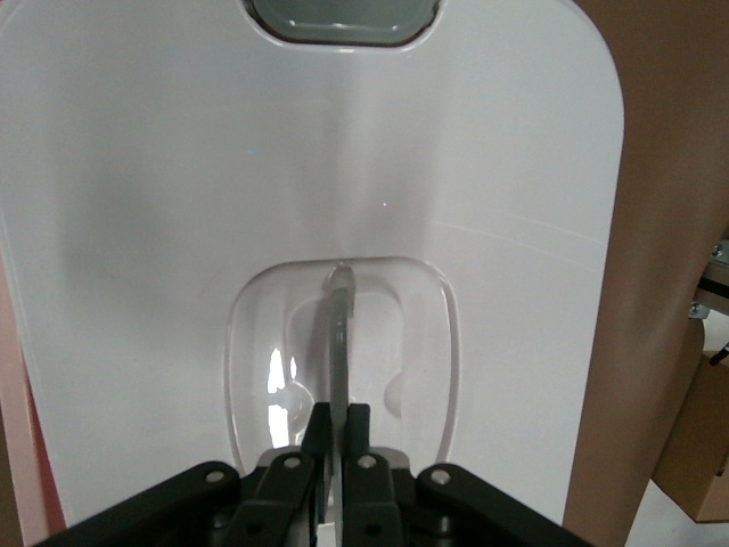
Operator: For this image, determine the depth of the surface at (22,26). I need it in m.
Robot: Roughly 0.147 meters.
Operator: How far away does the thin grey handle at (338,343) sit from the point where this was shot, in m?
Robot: Roughly 0.149 meters.
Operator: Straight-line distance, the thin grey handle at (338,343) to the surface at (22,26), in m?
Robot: Roughly 0.149 meters.
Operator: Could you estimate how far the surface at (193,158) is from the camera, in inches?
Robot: Roughly 6.6 inches.
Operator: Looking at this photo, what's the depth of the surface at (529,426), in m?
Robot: Roughly 0.206 meters.
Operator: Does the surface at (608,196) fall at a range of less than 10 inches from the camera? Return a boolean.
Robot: True
